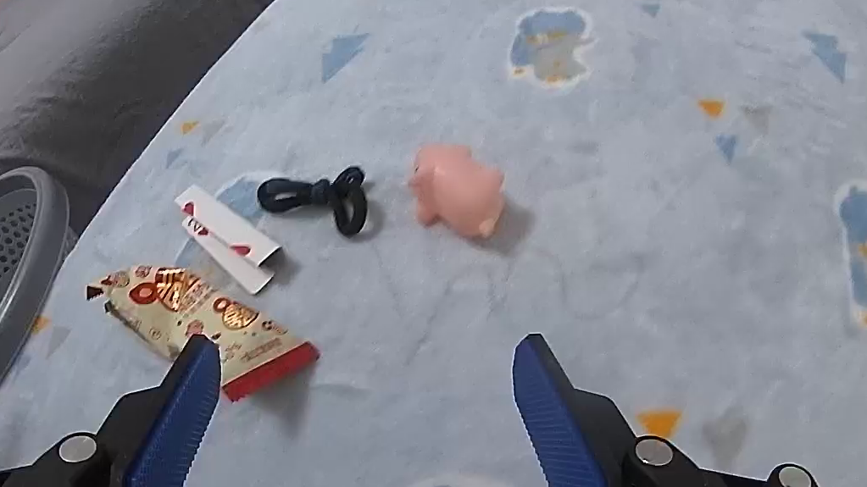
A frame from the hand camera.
Prompt: Tell me the width of the pink pig toy near (455, 191) in the real world. Tell me briefly.
Response: 4.2 centimetres or so.

Prompt: What's the depth of the blue patterned cloth near (766, 153) in this frame? Tell me briefly.
Response: 20.3 centimetres, roughly.

Prompt: The wrapper near (168, 306) — depth? Tell me briefly.
Response: Roughly 23.2 centimetres.

